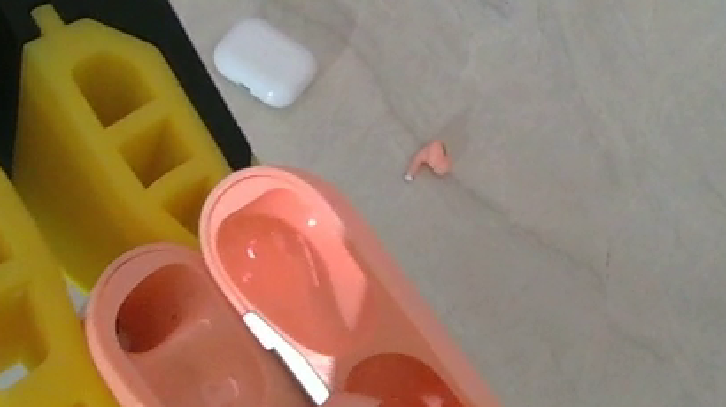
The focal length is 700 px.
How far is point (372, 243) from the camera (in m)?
0.096
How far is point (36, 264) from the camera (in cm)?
9.1
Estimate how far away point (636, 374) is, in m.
0.423
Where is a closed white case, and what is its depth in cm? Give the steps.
Location: (266, 64)
Edge pixels: (224, 36), (306, 88)
Apparent size = sqrt((306 - 224)^2 + (88 - 36)^2) = 97 px
Physical size ≈ 5.9 cm
Distance from the camera = focal length * physical size / apparent size = 700 * 5.9 / 97 = 42.6 cm
